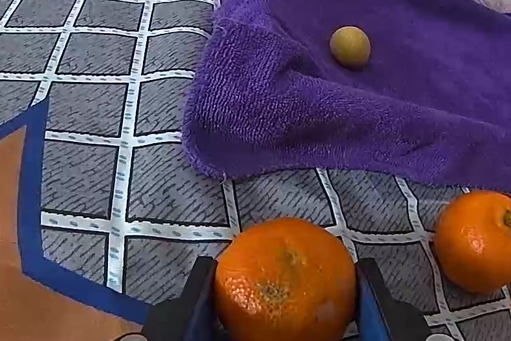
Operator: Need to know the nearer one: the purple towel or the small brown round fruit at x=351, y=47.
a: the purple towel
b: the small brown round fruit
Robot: a
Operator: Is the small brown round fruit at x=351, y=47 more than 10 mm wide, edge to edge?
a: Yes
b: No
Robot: a
